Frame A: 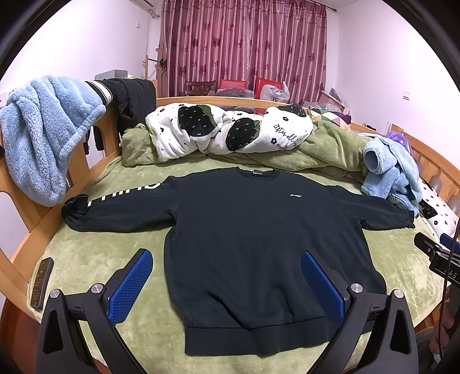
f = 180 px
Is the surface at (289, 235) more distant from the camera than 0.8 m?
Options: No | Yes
No
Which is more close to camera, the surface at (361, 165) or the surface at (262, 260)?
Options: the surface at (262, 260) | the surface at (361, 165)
the surface at (262, 260)
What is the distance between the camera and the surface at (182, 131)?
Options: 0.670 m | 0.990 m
0.670 m
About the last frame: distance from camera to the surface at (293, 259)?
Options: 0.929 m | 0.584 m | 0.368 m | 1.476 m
0.368 m
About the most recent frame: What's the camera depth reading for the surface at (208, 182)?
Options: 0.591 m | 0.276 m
0.591 m
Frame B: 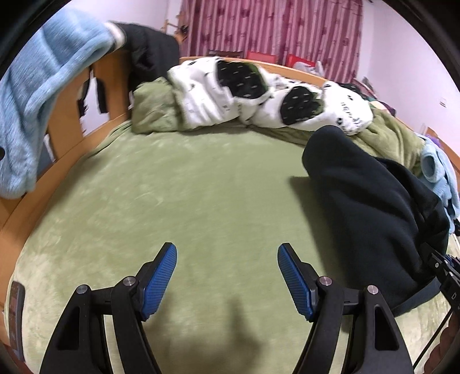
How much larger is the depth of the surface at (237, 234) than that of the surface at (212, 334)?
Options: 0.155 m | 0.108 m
0.108 m
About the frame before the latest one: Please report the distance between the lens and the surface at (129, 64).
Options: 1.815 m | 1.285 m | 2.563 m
1.285 m
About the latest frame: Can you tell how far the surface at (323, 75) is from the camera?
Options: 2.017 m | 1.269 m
1.269 m
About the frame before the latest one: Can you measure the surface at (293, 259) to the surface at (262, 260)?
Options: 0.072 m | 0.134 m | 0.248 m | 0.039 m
0.072 m
